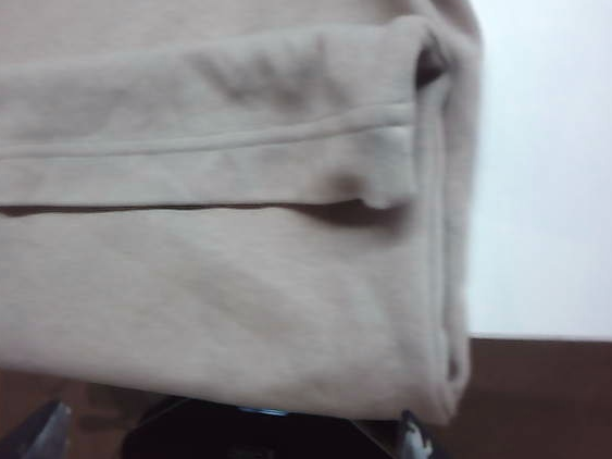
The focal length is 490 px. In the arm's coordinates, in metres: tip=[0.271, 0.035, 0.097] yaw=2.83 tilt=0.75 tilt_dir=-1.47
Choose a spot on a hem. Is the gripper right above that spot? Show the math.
Hem: pixel (174, 145)
Where the gripper would land: (320, 368)
Offset right in the picture: about -0.057 m
Offset up in the picture: about 0.077 m
Picture right, in the arm's axes = (cos(yaw), sin(yaw)) = (cos(2.83), sin(2.83)) = (-0.952, 0.307)
Picture up, in the arm's axes = (-sin(yaw), cos(yaw)) = (-0.307, -0.952)
Move = offset right * picture right + offset up * picture up = -0.057 * (-0.952, 0.307) + 0.077 * (-0.307, -0.952) = (0.031, -0.091) m
Goal = tip + move = (0.271, 0.035) + (0.031, -0.091) = (0.302, -0.056) m
Length of the move = sqrt(0.031^2 + (-0.091)^2) = 0.096 m
Lined up (within 0.02 m)? 0.096 >= 0.02, so no
